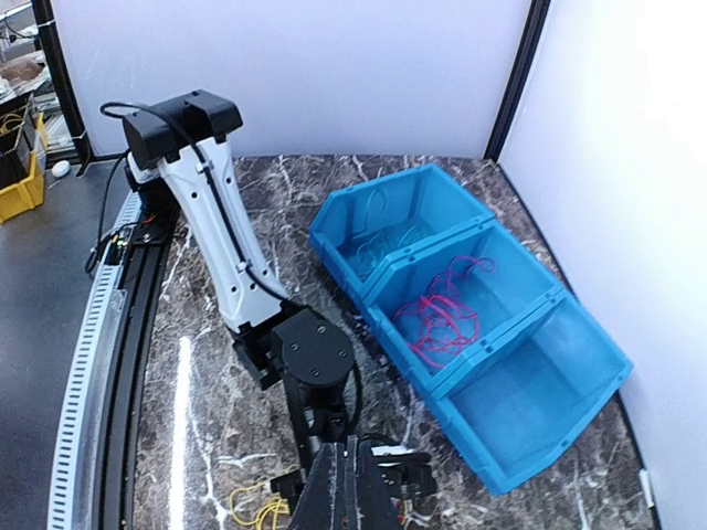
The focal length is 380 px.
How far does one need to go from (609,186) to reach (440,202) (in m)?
0.306

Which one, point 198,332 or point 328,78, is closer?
point 198,332

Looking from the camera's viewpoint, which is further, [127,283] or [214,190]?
[127,283]

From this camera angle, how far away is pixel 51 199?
2.165 ft

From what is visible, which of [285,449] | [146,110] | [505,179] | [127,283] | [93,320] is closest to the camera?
[146,110]

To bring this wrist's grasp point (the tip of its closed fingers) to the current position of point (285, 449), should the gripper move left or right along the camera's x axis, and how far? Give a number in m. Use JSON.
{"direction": "left", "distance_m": 0.070}

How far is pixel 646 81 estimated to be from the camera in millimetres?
403

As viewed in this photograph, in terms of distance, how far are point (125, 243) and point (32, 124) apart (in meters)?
0.508

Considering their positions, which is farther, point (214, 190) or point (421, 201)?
point (421, 201)

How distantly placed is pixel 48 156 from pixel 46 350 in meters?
0.627

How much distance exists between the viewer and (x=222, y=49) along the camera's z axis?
2.114 feet

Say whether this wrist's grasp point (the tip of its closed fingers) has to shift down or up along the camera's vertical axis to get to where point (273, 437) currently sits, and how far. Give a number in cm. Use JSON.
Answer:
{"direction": "down", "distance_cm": 15.8}

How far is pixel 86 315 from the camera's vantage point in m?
0.497

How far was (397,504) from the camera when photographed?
38.1 centimetres

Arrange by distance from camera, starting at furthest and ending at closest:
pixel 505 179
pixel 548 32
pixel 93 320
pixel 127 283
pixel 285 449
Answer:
pixel 505 179, pixel 548 32, pixel 127 283, pixel 93 320, pixel 285 449

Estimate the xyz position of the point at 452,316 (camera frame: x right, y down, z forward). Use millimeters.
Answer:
(166, 77, 556)

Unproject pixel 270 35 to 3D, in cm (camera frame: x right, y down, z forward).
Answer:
(-14.3, -45.0, 64.0)

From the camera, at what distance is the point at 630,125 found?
1.503 ft

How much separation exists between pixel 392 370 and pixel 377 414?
0.224 ft

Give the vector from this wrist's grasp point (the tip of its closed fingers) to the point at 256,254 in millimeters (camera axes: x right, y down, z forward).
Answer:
(-81, -62, 253)

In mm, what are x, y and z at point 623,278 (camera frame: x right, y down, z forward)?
(462, 21, 507)

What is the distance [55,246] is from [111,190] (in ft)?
0.580

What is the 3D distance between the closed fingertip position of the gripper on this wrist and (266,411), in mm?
388

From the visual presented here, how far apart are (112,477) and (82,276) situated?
0.345m

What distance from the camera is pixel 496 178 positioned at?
0.818 meters

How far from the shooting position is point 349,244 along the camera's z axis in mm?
629

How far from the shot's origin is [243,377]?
0.473m
